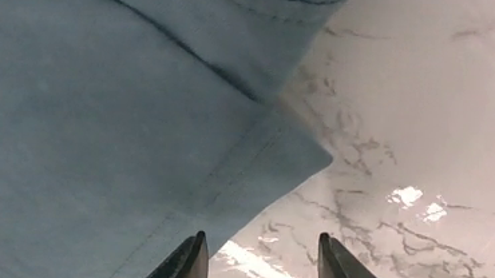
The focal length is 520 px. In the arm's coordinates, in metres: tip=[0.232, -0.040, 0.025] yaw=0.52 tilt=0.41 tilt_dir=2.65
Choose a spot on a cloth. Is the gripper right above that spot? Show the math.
Cloth: pixel (75, 31)
Where the gripper would land: (274, 214)
Gap right in the picture ≈ -0.050 m
Gap up in the picture ≈ 0.058 m
Picture right, in the arm's axes = (cos(yaw), sin(yaw)) = (cos(0.52), sin(0.52)) = (0.868, 0.497)
Picture up, in the arm's axes = (-sin(yaw), cos(yaw)) = (-0.497, 0.868)
Move = gap right × picture right + gap up × picture up = -0.050 × (0.868, 0.497) + 0.058 × (-0.497, 0.868) = (-0.072, 0.025) m
New position = tip + move = (0.232, -0.040) + (-0.072, 0.025) = (0.160, -0.015) m
Distance to move = √((-0.072)² + 0.025²) = 0.076 m
Lined up (within 0.02 m)? 0.076 ≥ 0.02, so no
